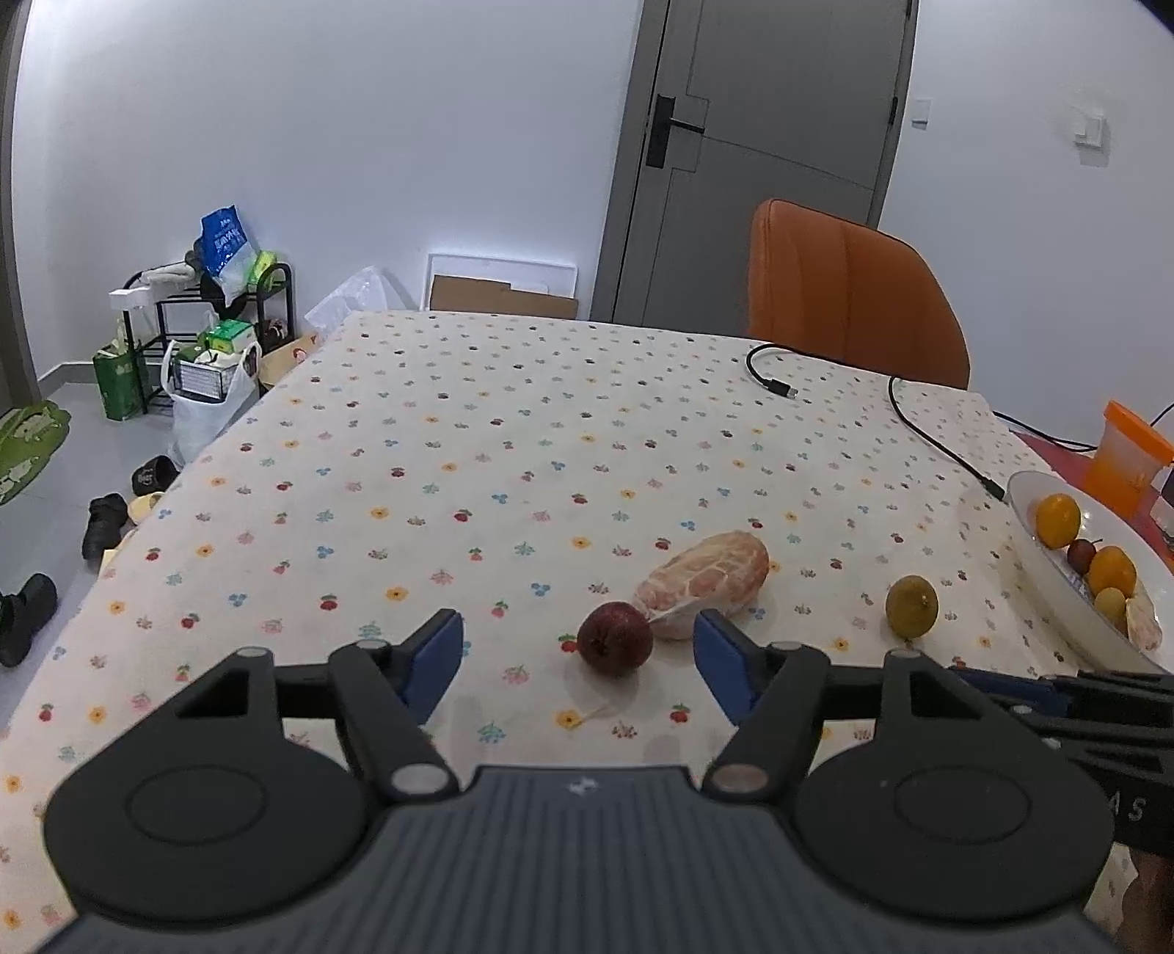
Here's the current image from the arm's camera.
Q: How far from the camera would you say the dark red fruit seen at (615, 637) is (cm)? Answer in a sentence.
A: The camera sees the dark red fruit seen at (615, 637) at a depth of 17.1 cm.
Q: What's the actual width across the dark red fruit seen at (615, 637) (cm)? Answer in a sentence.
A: The true width of the dark red fruit seen at (615, 637) is 2.5 cm.
